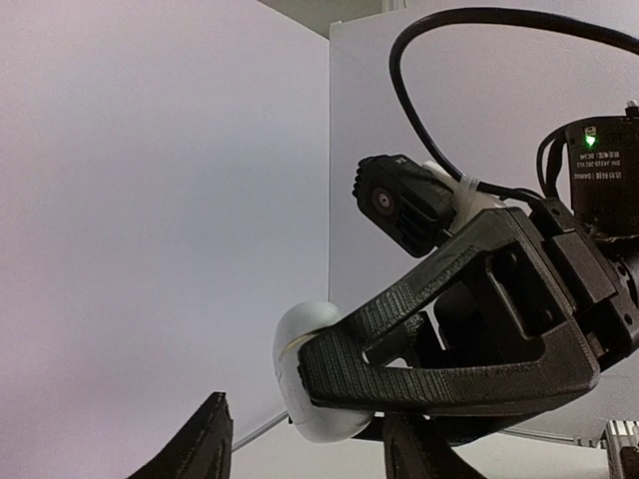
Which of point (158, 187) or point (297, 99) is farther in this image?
point (297, 99)

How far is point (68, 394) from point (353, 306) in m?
0.65

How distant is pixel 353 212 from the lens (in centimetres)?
79.9

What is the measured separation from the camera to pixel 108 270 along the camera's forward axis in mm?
404

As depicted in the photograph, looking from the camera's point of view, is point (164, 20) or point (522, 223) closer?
point (522, 223)

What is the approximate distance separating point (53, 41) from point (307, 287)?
689 millimetres

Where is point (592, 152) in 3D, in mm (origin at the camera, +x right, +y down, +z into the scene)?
(139, -40, 123)

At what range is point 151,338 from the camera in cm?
46.0

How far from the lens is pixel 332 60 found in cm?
79.1

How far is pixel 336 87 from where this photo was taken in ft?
2.60

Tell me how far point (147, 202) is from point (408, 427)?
46.6cm

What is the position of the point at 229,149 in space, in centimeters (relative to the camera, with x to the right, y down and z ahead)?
(-14.0, -14.7, 56.5)

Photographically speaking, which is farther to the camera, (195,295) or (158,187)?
(195,295)

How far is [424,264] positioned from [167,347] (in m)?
0.50

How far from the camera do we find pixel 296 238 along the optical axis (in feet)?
2.42

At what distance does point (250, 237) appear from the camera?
625 mm

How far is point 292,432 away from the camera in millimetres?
638

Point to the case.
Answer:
(321, 424)
